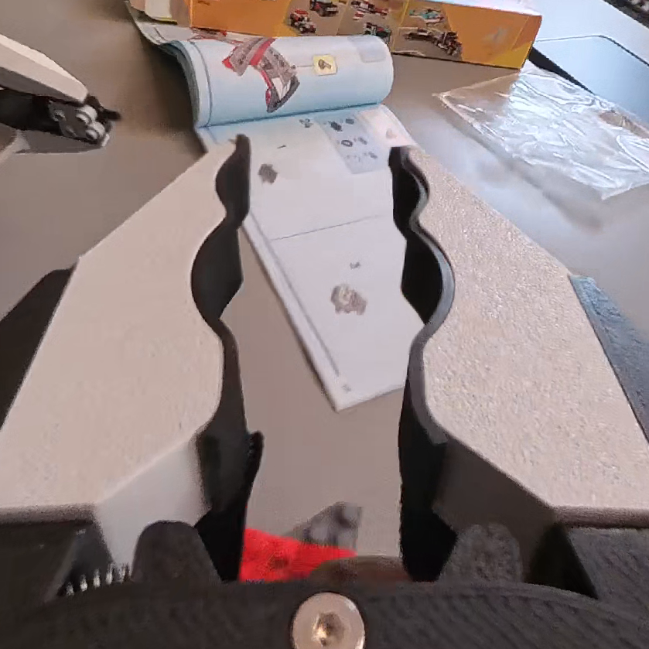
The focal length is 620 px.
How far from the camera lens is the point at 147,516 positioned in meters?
0.071

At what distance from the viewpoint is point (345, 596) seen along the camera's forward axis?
59mm

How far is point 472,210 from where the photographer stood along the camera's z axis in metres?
0.108

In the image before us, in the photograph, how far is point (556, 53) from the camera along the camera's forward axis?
488 millimetres

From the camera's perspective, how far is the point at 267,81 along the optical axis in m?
0.339
